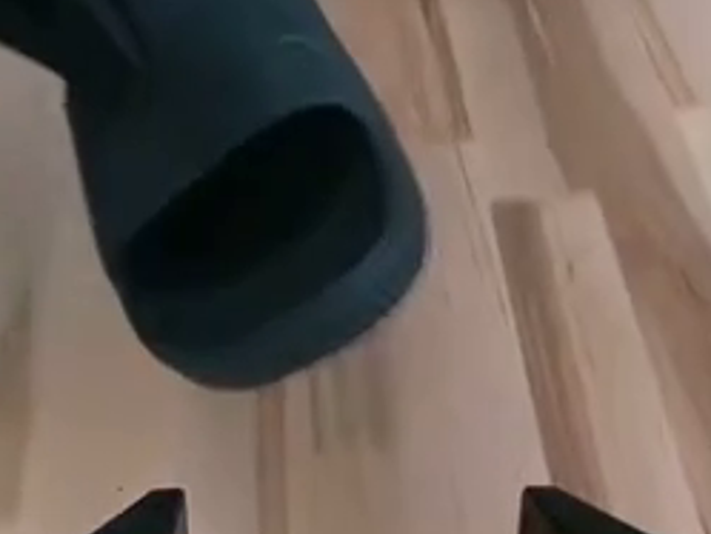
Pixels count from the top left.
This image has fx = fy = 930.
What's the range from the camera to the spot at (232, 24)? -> roughly 9.5 in
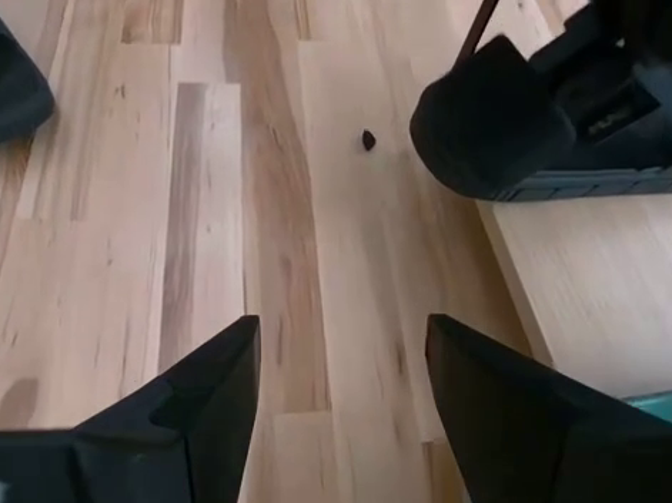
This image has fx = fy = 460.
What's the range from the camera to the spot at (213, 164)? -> roughly 11.7 in
